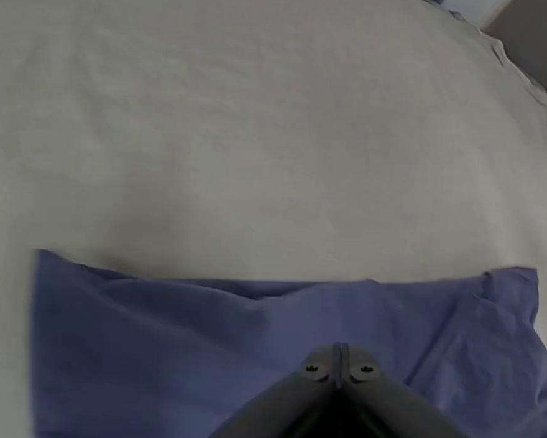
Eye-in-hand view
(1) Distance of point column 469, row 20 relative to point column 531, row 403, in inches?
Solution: Best guess: 53.1 inches.
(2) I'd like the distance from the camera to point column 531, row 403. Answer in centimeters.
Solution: 21.1 centimeters or so.
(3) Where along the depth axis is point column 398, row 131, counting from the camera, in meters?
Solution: It's roughly 0.406 meters from the lens.
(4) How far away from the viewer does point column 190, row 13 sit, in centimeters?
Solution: About 37.4 centimeters.
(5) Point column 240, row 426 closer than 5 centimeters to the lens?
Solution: nope
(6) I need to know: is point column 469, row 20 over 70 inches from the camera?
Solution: nope
